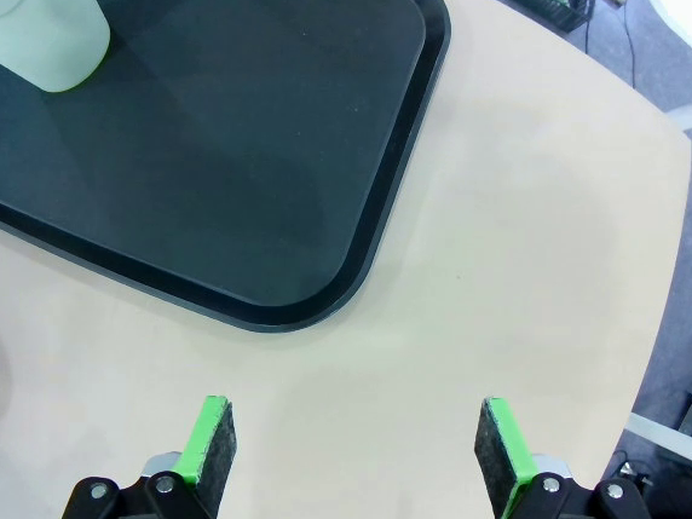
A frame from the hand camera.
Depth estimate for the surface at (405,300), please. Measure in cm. 26.7 cm
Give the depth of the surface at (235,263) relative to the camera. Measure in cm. 25.2 cm
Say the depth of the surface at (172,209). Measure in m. 0.247 m
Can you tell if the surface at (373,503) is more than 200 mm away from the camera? yes
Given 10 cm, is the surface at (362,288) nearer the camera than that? no
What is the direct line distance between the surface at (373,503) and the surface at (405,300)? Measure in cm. 14.0 cm
